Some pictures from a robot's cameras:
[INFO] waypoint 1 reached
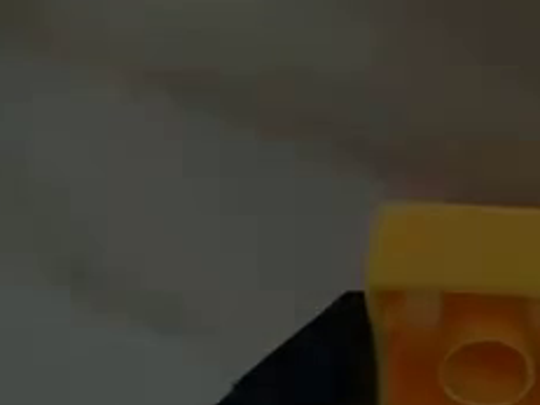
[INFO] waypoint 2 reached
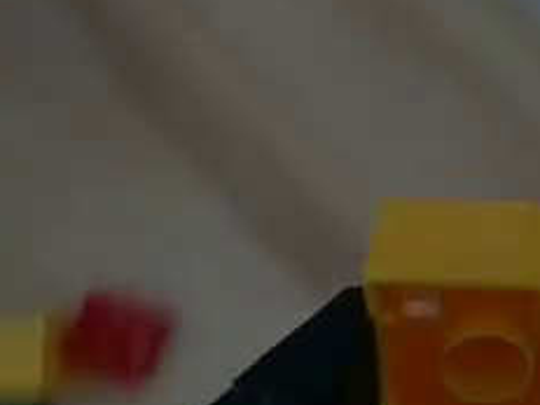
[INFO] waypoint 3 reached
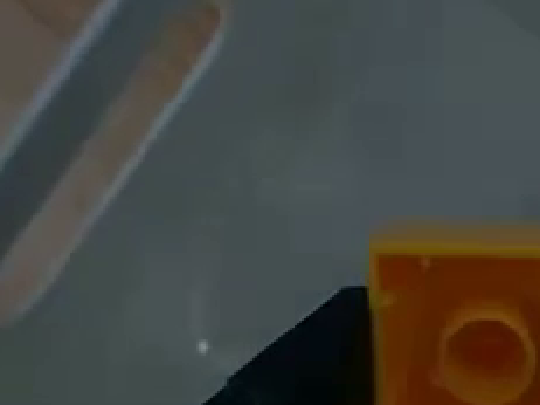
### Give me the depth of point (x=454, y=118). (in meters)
Approximately 0.154 m.

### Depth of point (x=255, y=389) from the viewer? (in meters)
Approximately 0.075 m.

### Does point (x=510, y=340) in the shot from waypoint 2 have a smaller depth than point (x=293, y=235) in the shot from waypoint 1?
Yes.

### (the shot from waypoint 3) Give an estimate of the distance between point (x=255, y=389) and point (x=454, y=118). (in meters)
Approximately 0.095 m.

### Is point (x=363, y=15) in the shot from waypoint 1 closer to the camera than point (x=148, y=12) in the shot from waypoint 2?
Yes.

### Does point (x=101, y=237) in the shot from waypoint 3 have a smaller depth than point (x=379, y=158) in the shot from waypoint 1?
No.

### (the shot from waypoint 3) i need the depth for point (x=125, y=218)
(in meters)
Approximately 0.173 m.

